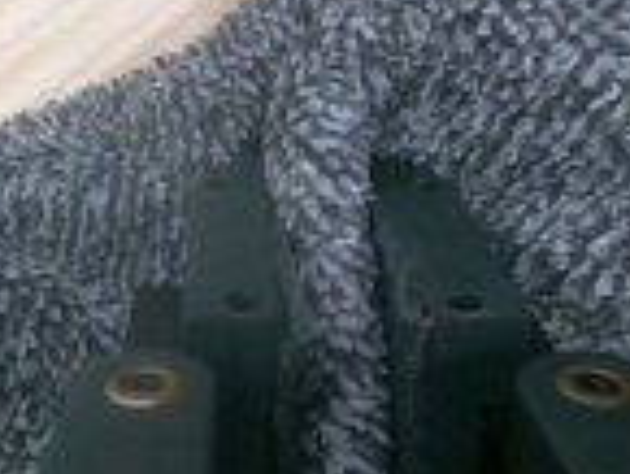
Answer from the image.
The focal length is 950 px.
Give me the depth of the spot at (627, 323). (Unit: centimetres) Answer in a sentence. Relative to the camera, the spot at (627, 323) sits at a depth of 8.5 centimeters.
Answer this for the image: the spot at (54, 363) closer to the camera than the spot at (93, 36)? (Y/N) Y
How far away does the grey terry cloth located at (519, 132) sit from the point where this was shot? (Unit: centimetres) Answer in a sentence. The estimated depth of the grey terry cloth located at (519, 132) from the camera is 9.2 centimeters.
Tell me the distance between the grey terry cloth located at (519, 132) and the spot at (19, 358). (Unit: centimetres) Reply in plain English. Straight-line distance, the grey terry cloth located at (519, 132) to the spot at (19, 358): 5.1 centimeters.
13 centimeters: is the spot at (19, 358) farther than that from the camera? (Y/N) N
